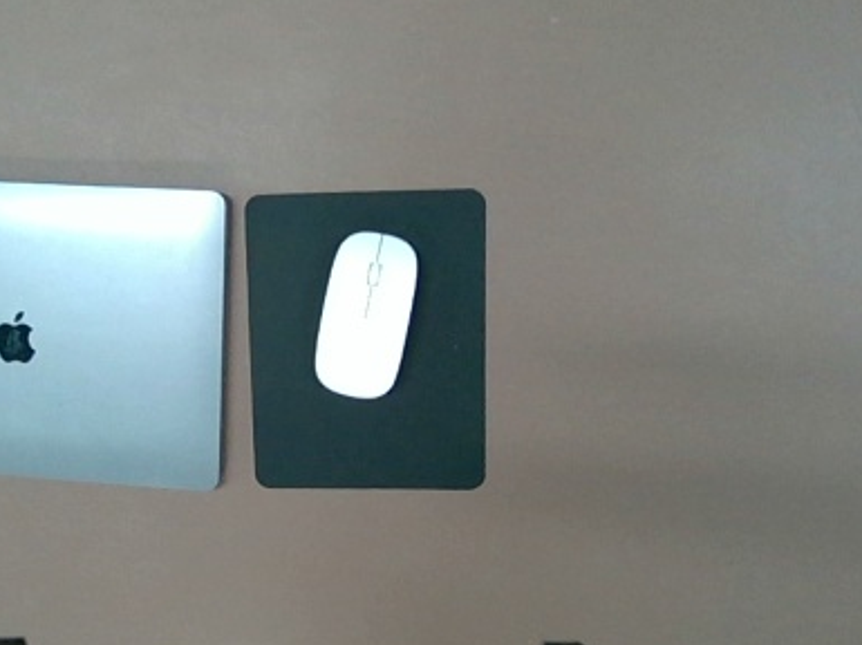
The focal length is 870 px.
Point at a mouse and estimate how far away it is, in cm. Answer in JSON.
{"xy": [366, 316], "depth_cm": 58.3}
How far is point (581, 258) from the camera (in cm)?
58.5
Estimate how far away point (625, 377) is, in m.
0.594
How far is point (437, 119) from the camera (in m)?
0.579
